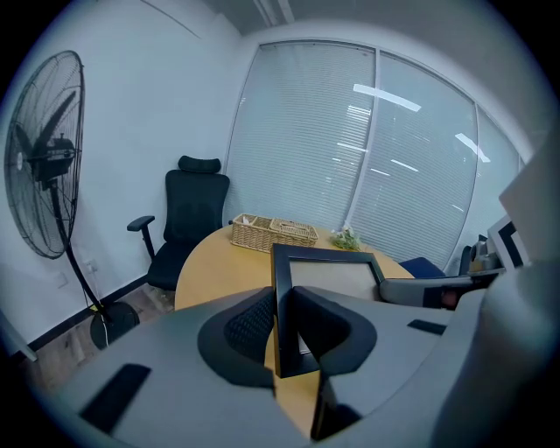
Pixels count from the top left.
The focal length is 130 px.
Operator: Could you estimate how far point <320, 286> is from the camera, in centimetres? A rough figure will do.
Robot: The camera is 12 centimetres from point <320, 286>.
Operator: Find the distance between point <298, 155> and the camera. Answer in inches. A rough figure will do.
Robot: It's about 34 inches away.
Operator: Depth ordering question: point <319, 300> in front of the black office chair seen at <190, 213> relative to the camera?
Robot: yes
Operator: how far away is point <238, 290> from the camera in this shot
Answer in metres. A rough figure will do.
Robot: Maybe 0.28 metres.
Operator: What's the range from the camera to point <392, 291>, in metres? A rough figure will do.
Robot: It's roughly 0.11 metres from the lens.
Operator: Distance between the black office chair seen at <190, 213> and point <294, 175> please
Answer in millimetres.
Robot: ~821 millimetres
